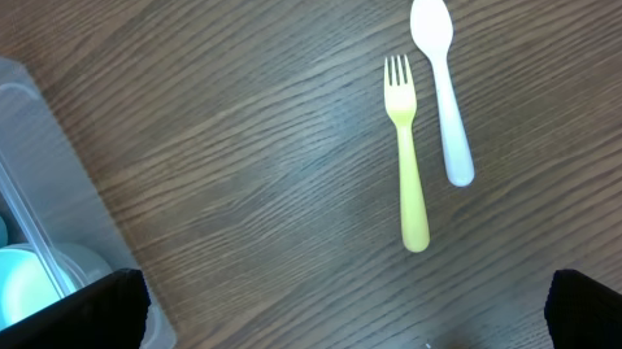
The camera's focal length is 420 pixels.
If a crop mistakenly cut the white handle at 455,142 out of the photo, which half was kept, right or left?

Left.

If this photo were rotated 180 degrees, would the white handle at 455,142 end up left of centre?

Yes.

